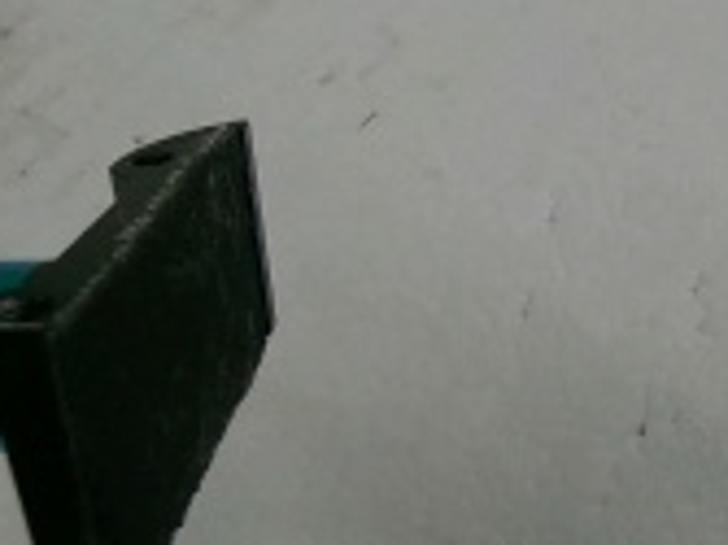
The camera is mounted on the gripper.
straight-line distance the spot at column 634, row 180 to the spot at column 224, row 320 (centimetres)	9
depth reading for the spot at column 359, row 106 (centimetres)	19
est. distance the spot at column 359, row 106 to the spot at column 202, row 473 (centimetres)	11
depth reading for the spot at column 202, row 473 (centimetres)	10
deeper of the spot at column 224, row 45 and the spot at column 634, row 180	spot at column 224, row 45
